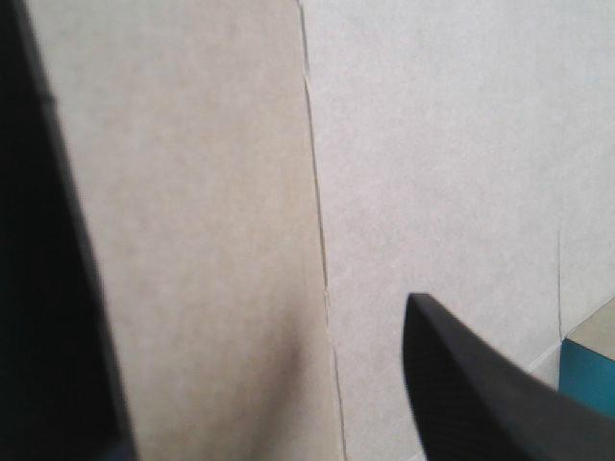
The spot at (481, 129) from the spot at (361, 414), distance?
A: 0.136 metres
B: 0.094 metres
A: 0.136 metres
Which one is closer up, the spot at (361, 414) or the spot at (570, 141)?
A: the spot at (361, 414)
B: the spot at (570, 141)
A: the spot at (361, 414)
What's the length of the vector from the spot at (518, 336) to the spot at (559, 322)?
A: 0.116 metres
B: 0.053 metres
B: 0.053 metres
